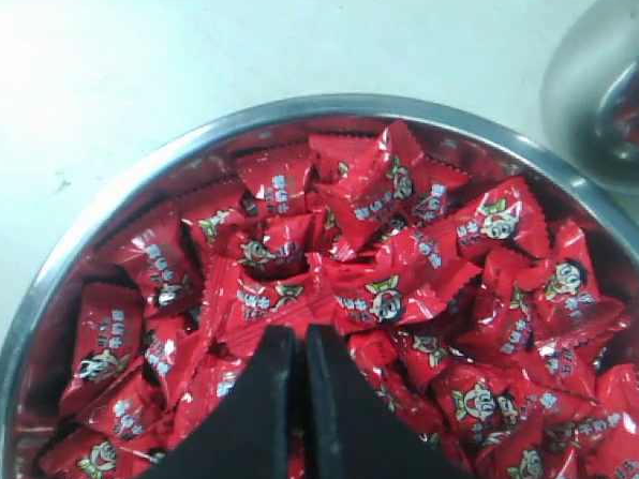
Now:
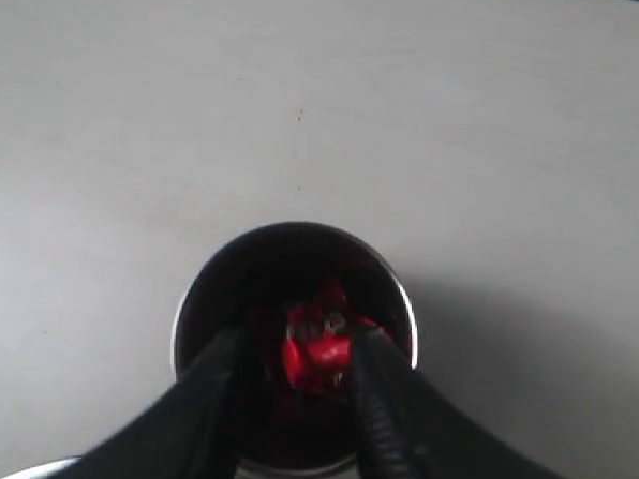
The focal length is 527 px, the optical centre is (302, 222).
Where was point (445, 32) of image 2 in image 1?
out of view
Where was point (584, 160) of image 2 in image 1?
out of view
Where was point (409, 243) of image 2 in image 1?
out of view
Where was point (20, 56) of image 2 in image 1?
out of view
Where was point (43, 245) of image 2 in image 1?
out of view
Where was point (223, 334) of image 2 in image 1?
on the gripper
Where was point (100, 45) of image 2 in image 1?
out of view
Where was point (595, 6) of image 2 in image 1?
out of view
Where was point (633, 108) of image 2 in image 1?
out of view
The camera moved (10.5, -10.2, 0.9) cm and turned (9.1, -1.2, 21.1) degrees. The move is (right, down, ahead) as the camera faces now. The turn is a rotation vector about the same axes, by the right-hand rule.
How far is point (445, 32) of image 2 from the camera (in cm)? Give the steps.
In image 1: out of view, so can't triangulate
Estimated depth ≈ 24.4 cm
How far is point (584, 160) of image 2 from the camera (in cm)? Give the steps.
In image 1: out of view, so can't triangulate
Estimated depth ≈ 21.9 cm
